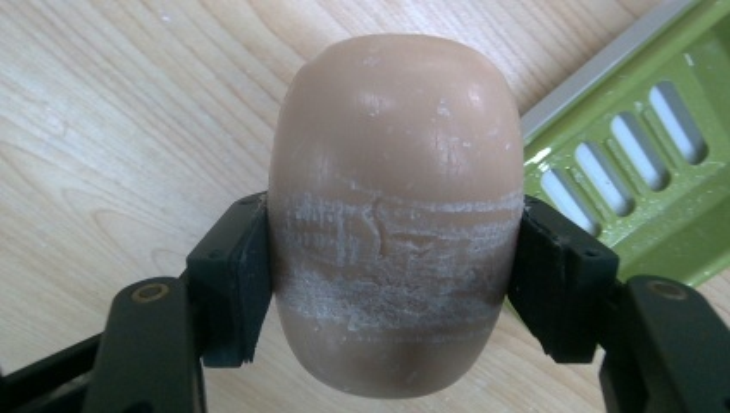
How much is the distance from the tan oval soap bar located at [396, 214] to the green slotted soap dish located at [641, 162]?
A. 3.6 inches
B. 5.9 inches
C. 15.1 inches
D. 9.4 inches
B.
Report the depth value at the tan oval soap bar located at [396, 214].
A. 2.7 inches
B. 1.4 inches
A.
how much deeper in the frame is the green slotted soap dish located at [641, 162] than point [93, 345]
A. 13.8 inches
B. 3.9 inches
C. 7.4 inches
B.
